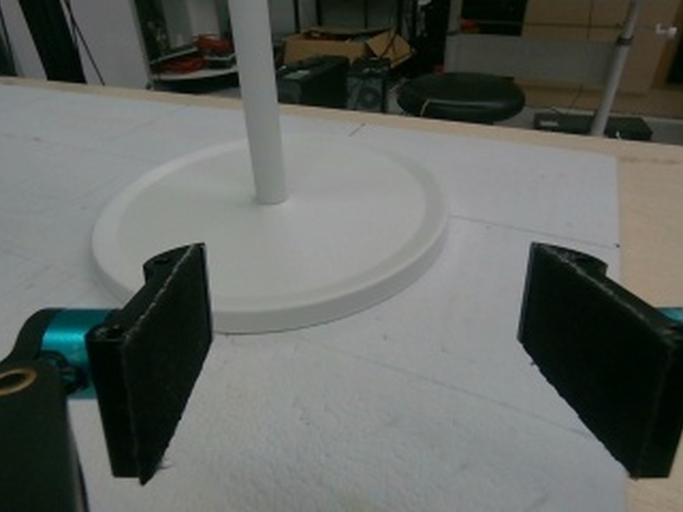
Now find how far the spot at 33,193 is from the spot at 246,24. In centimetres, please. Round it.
21 cm
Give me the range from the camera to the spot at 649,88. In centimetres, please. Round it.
217 cm
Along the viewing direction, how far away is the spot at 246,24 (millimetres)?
217 mm
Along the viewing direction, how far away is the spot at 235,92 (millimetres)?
2807 mm
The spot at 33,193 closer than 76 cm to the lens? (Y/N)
Y
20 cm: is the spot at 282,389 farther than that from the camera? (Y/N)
N
